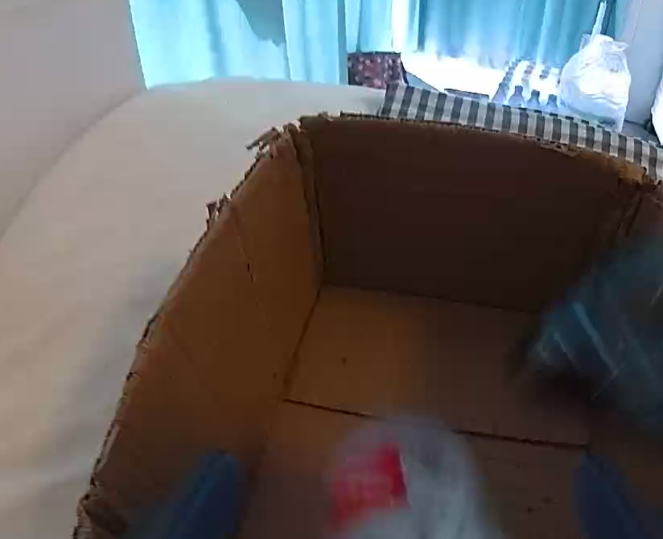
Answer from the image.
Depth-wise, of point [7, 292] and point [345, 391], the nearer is point [345, 391].
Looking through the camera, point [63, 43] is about 0.472 m away.
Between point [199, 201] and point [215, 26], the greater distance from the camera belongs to point [215, 26].
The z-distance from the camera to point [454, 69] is 1.972 m.
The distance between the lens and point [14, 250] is 0.439 m.
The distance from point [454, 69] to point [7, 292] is 1.974 m.
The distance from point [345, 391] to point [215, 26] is 0.780 m.
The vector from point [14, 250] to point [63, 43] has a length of 0.239 m.
